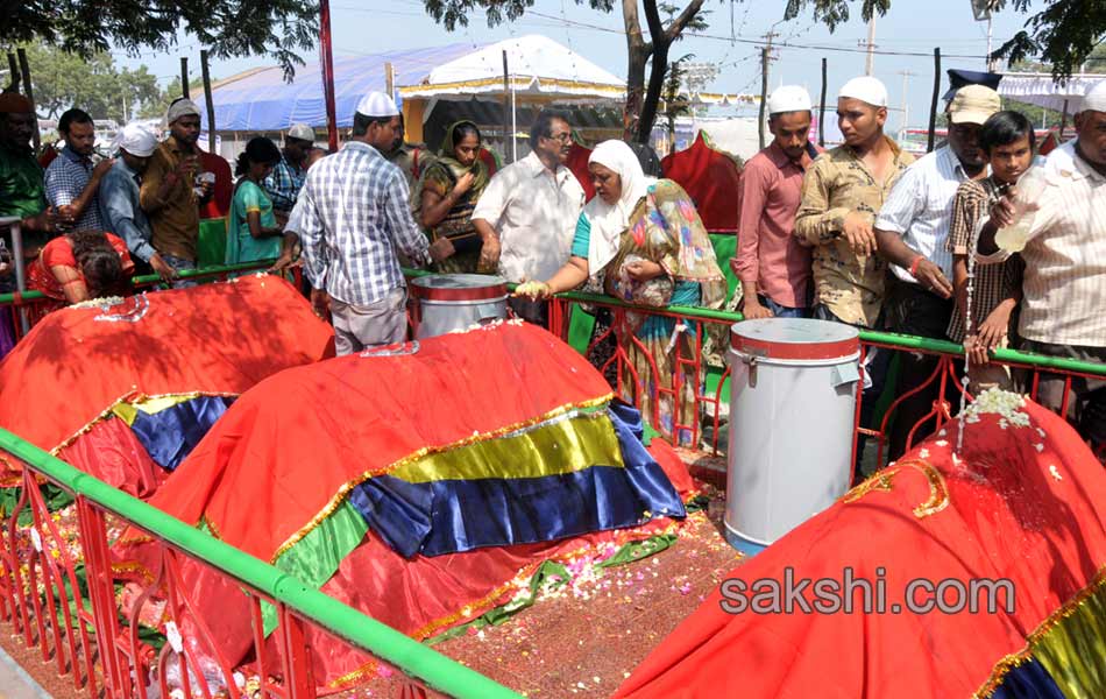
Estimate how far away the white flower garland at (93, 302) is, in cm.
488.7
